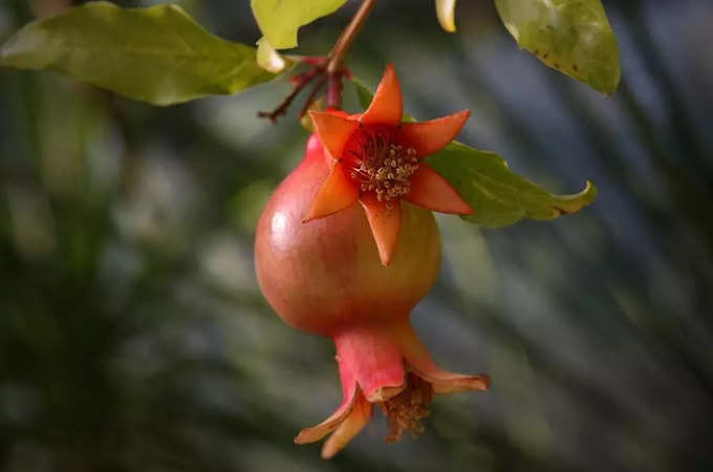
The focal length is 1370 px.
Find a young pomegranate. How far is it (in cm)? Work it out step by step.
Location: (359, 269)
Opposite edges: (365, 423), (387, 67)
Apparent span = sqrt((387 - 365)**2 + (423 - 67)**2) = 357 px
Real span ~ 6.1 cm
Distance from the camera = focal length * real span / apparent span = 1370 * 6.1 / 357 = 23.4 cm
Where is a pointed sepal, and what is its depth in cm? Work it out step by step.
Location: (383, 224)
Opposite edges: (374, 195), (390, 262)
Apparent span = sqrt((390 - 374)**2 + (262 - 195)**2) = 69 px
Real span ~ 1.1 cm
Distance from the camera = focal length * real span / apparent span = 1370 * 1.1 / 69 = 21.8 cm
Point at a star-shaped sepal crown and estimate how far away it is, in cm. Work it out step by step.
Location: (384, 164)
Opposite edges: (386, 67), (388, 262)
Apparent span = sqrt((388 - 386)**2 + (262 - 67)**2) = 195 px
Real span ~ 3.2 cm
Distance from the camera = focal length * real span / apparent span = 1370 * 3.2 / 195 = 22.5 cm
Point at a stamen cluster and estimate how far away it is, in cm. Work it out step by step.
Location: (384, 168)
Opposite edges: (354, 151), (410, 186)
Apparent span = sqrt((410 - 354)**2 + (186 - 151)**2) = 66 px
Real span ~ 1.1 cm
Distance from the camera = focal length * real span / apparent span = 1370 * 1.1 / 66 = 22.8 cm
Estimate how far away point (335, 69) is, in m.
0.256
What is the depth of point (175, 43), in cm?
25.8
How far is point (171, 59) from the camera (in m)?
0.258
